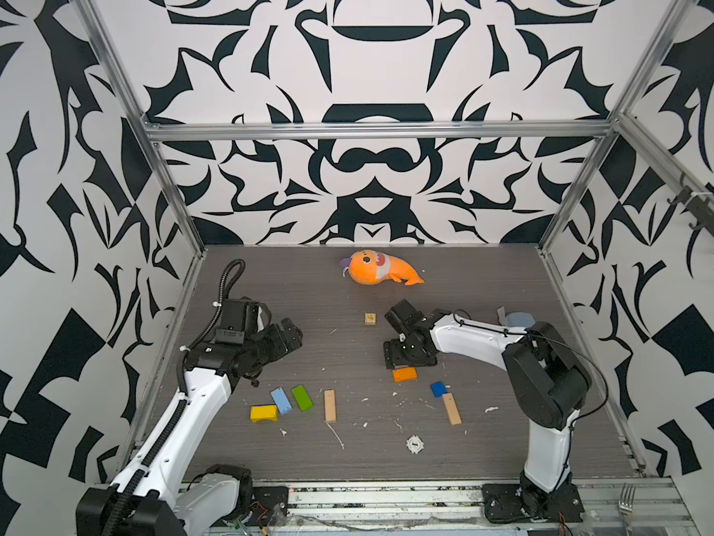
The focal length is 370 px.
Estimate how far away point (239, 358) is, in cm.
57.6
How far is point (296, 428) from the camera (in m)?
0.860
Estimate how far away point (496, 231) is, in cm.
124.2
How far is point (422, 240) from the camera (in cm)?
127.8
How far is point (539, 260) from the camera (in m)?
1.234
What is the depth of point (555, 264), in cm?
125.0
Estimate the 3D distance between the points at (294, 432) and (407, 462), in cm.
26.7
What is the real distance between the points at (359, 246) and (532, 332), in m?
0.796
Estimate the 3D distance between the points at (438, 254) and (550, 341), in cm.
76.1
